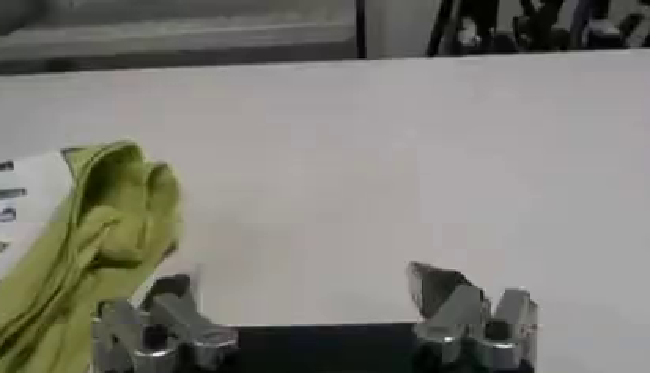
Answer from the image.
The distance between the lens and the spot at pixel x=279, y=236 is 0.323 m.
The distance between the lens and the spot at pixel x=150, y=177 is 0.312 m.
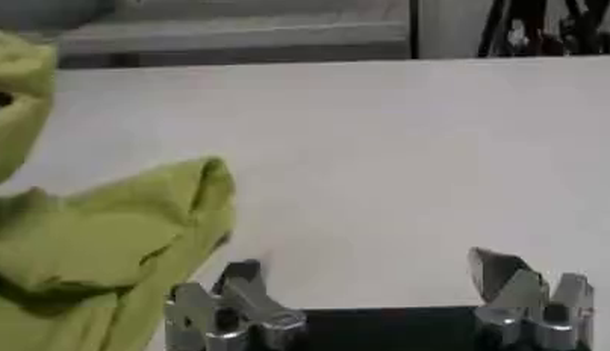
The distance between the lens and the spot at pixel x=604, y=260 is 0.264 m.
The distance between the lens and the shirt at x=24, y=265 is 0.301 m.
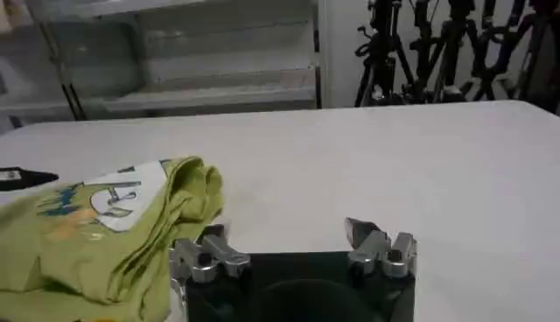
The distance between the lens and the spot at pixel x=169, y=48 is 1.437 m.
The distance between the lens and the spot at pixel x=59, y=182 is 0.446 m.
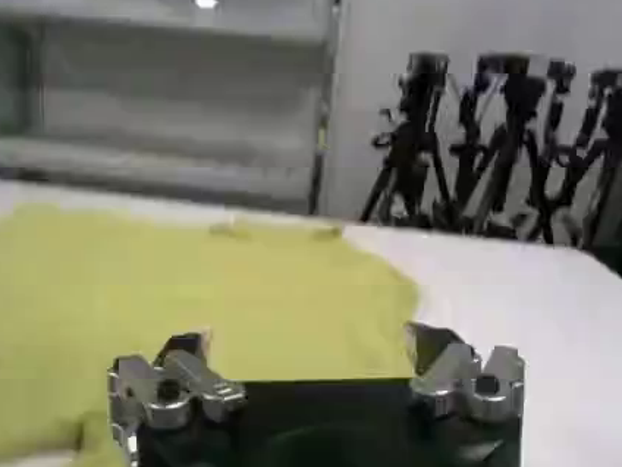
The distance between the lens and the spot at pixel x=175, y=316 is 0.395 m.
The distance between the lens and the shirt at x=121, y=323 is 0.374 m.
